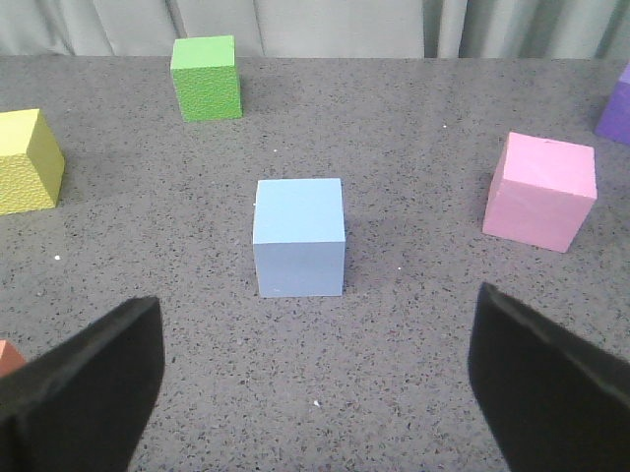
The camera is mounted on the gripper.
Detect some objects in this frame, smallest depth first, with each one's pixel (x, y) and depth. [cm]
orange cube: [11, 360]; 26.1 cm
light blue cube: [299, 238]; 30.9 cm
pink cube: [542, 191]; 34.4 cm
yellow cube: [31, 160]; 38.4 cm
green cube: [204, 71]; 46.6 cm

